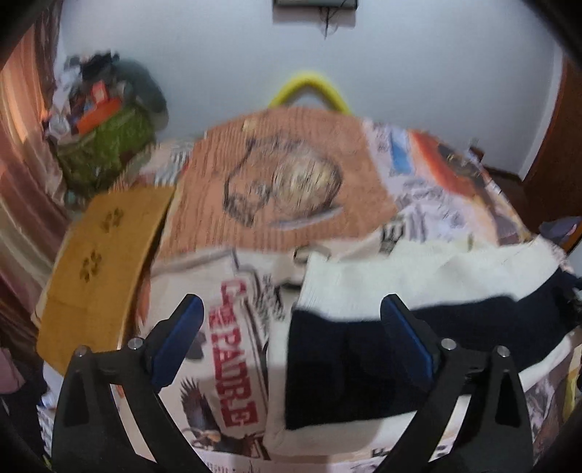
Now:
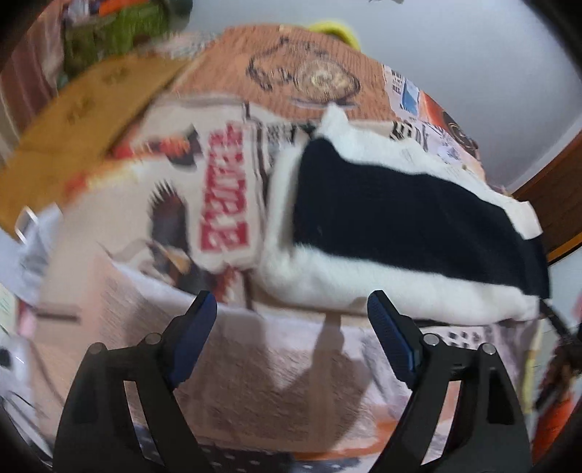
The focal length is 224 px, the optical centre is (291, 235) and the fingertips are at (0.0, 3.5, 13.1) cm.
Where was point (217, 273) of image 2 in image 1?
[240, 438]
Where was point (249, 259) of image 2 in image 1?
[260, 429]
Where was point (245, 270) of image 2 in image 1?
[258, 437]
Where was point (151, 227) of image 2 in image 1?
[186, 418]
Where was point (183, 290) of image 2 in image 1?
[220, 451]
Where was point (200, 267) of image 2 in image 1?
[228, 436]
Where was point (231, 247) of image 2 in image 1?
[245, 422]
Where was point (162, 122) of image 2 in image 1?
[163, 300]
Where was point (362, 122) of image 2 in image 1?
[346, 247]
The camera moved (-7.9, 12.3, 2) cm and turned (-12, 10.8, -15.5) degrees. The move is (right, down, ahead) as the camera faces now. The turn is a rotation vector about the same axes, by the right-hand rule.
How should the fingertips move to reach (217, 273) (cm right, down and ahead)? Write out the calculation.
Same point in image 1: (240, 438)
Lens distortion: too large to triangulate
Depth by eye ≈ 15.2 cm
Right of the camera ≈ -5.3 cm
Down from the camera ≈ 2.8 cm
Offset = (right, down, depth) − fingertips = (-5.3, 2.8, 15.2) − (0.0, 3.5, 13.1) = (-5.3, -0.7, 2.1) cm
Is that point where the fingertips would close? no
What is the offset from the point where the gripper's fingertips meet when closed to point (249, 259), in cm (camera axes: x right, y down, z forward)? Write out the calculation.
Same point in image 1: (260, 429)
Lens distortion: too large to triangulate
Depth by eye ≈ 16.1 cm
Right of the camera = (x − centre x) × depth ÷ focal length = (249 − 291) × 16.1 ÷ 224 = -3.0 cm
Down from the camera = (y − centre y) × depth ÷ focal length = (259 − 235) × 16.1 ÷ 224 = 1.7 cm
Offset = (right, down, depth) − fingertips = (-3.0, 1.7, 16.1) − (0.0, 3.5, 13.1) = (-3.0, -1.8, 3.0) cm
Is that point where the fingertips would close? no
